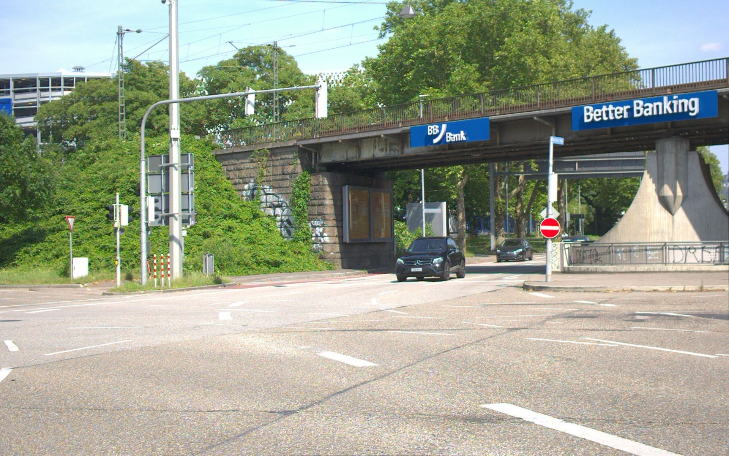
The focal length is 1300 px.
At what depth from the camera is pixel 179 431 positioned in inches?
347

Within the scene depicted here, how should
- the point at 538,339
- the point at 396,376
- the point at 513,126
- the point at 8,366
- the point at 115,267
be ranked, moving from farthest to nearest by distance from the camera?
the point at 115,267 → the point at 513,126 → the point at 538,339 → the point at 8,366 → the point at 396,376

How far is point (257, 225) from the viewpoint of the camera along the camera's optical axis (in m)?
64.1

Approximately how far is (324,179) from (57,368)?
166 feet

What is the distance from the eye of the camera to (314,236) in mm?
63633

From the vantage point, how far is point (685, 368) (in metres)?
12.0

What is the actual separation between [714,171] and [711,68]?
3819mm

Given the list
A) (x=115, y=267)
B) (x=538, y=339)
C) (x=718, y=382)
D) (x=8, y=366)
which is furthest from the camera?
(x=115, y=267)

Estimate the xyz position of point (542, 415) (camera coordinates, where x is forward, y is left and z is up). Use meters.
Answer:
(9.20, -1.27, -1.35)

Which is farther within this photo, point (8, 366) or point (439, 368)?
point (8, 366)

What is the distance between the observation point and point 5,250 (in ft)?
214

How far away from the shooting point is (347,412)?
9459 millimetres

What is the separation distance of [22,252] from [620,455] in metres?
59.2

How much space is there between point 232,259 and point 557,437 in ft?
168

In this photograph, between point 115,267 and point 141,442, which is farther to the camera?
point 115,267

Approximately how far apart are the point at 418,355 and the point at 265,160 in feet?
178

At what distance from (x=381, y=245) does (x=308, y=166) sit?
23.2ft

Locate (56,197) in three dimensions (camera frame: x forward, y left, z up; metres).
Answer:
(63.48, 14.92, 1.28)

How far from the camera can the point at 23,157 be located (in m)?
60.6

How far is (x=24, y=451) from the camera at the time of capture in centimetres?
827

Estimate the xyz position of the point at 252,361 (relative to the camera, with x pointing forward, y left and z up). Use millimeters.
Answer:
(13222, 1115, -1391)

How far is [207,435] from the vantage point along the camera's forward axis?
28.5ft

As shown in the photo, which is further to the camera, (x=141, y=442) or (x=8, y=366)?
(x=8, y=366)
